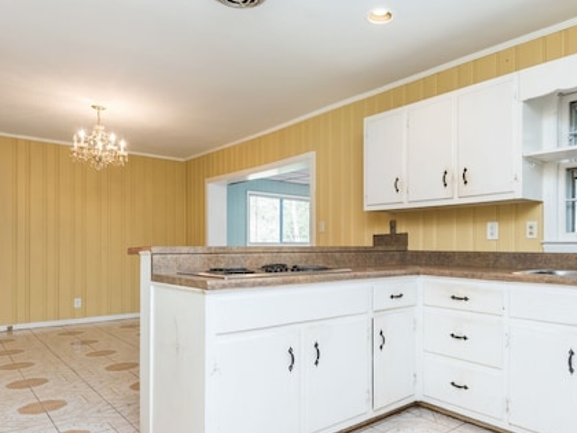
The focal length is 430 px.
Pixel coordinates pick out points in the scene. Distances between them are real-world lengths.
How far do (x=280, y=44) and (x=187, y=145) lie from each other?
129 inches

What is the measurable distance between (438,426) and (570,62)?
2.13 metres

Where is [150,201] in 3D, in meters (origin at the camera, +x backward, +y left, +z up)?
(-6.60, 1.96, 0.20)

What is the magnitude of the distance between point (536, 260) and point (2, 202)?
5.75 meters

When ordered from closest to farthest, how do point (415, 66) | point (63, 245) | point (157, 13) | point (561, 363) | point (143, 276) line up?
point (561, 363), point (143, 276), point (157, 13), point (415, 66), point (63, 245)

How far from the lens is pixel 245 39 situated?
2952 mm

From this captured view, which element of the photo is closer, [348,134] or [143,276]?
[143,276]

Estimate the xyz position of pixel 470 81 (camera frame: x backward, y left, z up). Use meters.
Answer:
(-2.99, -1.29, 0.95)

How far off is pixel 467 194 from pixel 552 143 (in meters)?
0.59

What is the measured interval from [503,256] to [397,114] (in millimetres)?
1233

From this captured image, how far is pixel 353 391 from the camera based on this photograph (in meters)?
2.22

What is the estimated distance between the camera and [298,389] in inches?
79.4

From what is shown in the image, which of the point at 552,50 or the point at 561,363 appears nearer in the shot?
the point at 561,363

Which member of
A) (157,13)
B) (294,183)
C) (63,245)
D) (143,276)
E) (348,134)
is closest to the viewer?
(143,276)

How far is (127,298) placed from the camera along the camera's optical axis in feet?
20.7

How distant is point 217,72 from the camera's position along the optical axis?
352 cm

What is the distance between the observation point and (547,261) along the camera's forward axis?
2460 millimetres

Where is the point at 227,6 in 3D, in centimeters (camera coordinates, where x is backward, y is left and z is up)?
(-256, 32, 116)

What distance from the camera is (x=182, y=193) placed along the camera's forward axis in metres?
6.93

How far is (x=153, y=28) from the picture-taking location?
2.86 metres

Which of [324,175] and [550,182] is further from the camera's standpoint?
[324,175]

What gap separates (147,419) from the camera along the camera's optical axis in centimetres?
223

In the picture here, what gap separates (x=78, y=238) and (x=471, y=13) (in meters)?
5.38
